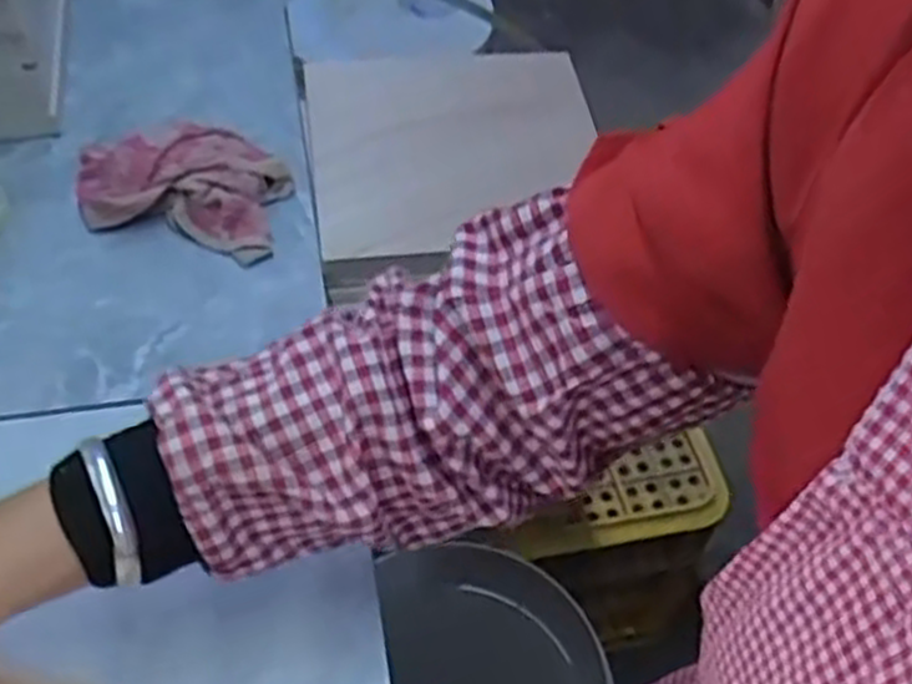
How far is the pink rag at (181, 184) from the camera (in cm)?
57.7
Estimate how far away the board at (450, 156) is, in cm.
62.3
